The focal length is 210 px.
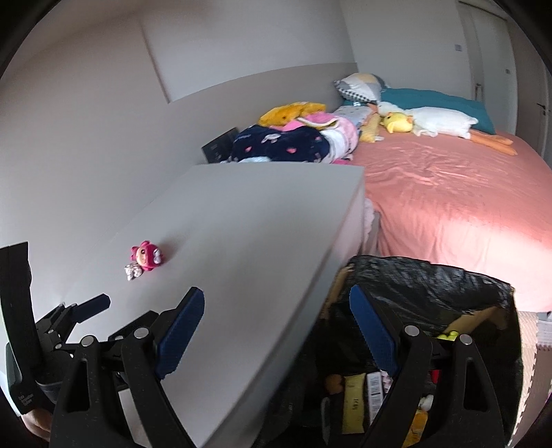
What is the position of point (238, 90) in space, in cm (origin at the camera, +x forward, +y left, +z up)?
(65.2, 15.0, 53.3)

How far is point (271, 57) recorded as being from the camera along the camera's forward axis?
0.741 meters

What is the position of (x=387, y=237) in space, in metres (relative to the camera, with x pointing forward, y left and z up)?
(0.724, -0.413, -0.018)

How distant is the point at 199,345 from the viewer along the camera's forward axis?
0.601ft

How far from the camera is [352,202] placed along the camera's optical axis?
0.288 m

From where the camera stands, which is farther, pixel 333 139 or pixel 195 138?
pixel 333 139

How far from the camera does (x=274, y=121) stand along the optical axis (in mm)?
704

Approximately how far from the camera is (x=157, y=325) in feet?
0.243

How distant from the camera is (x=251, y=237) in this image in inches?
11.11

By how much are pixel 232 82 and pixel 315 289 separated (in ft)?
2.496

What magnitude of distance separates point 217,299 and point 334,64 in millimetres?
1925

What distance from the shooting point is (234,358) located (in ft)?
0.551

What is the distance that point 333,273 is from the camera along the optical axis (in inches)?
11.08

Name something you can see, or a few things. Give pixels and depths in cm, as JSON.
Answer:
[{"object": "pink sheet", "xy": [447, 206], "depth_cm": 58.0}, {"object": "doll", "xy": [146, 256], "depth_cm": 26.4}, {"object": "black bag", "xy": [431, 278], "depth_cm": 26.2}]

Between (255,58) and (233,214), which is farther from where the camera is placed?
(255,58)

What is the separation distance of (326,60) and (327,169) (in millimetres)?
1514

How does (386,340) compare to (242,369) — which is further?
(242,369)

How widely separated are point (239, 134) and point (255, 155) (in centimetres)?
13.9
